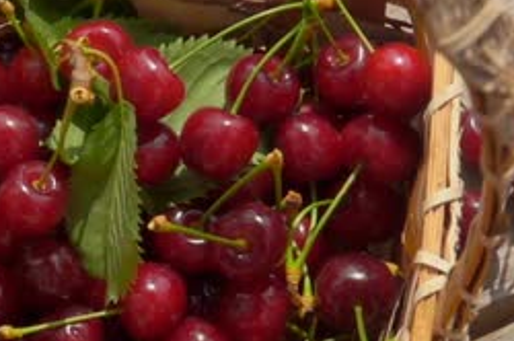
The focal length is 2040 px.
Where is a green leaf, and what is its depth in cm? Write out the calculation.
Location: (107, 202)
Opposite edges: (109, 298), (112, 107)
Size in pixels = √((112 − 109)² + (298 − 107)²) = 191 px
Physical size ≈ 4.9 cm
Depth = focal length × physical size / size in pixels = 2040 × 4.9 / 191 = 52.3 cm
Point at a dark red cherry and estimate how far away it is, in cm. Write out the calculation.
Location: (218, 142)
Opposite edges: (181, 144), (260, 140)
Size in pixels = √((260 − 181)² + (144 − 140)²) = 79 px
Physical size ≈ 2.0 cm
Depth = focal length × physical size / size in pixels = 2040 × 2.0 / 79 = 51.6 cm
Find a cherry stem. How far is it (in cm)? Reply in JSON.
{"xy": [48, 325], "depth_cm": 52.6}
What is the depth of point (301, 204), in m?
0.540
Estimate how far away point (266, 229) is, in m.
0.522
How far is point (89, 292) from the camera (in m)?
0.543
